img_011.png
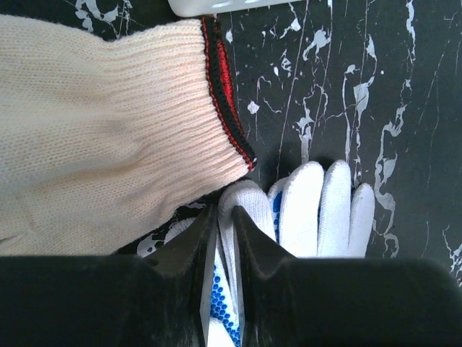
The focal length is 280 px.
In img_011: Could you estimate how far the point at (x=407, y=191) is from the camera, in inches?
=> 8.8
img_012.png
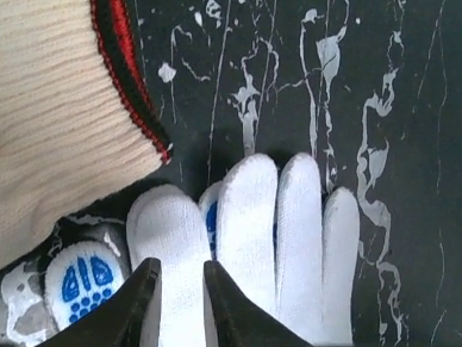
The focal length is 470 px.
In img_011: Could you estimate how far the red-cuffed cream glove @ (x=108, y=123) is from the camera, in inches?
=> 4.3
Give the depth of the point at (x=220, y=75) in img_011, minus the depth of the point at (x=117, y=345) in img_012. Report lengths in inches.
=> 2.1
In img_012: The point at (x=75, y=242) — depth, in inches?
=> 6.2
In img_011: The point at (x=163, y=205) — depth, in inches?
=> 5.0
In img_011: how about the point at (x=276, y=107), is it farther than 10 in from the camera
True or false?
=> False
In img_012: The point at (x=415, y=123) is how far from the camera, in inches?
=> 10.0
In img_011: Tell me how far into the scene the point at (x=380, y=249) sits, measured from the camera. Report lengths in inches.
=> 8.9
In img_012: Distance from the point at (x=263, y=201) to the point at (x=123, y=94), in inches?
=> 2.7
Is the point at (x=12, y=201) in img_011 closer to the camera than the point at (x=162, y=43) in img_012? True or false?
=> True
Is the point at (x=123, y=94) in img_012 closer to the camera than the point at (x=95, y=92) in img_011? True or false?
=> False
